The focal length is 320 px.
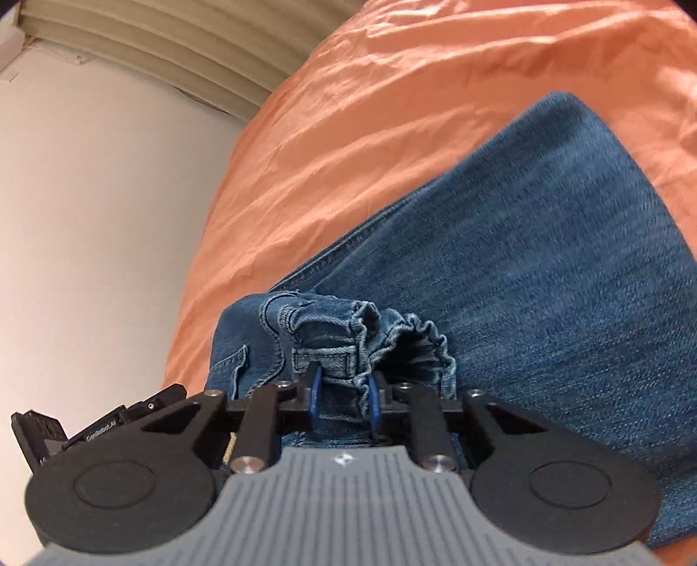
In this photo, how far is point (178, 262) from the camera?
50.34 inches

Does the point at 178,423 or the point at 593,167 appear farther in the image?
the point at 593,167

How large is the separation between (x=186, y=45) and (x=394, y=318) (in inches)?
74.53

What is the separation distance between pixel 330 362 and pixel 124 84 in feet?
6.854

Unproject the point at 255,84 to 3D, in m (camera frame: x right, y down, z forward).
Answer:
(-0.509, -1.148, 1.459)

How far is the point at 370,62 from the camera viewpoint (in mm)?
360

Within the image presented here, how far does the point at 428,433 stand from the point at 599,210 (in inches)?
4.93

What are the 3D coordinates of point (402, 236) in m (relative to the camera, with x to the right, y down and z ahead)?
(0.035, -0.038, 0.209)

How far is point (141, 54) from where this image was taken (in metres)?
1.172

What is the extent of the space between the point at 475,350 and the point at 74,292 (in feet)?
4.534

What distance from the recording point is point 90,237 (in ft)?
3.365

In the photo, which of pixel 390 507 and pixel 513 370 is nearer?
pixel 390 507

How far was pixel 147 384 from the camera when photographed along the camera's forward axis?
41.56 inches

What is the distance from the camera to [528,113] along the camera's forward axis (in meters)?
0.145

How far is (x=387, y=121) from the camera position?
0.267m

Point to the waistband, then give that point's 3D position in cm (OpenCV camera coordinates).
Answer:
(349, 349), at (0.0, 2.2, 13.0)

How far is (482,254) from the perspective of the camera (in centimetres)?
16.0

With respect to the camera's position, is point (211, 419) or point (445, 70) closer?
point (211, 419)
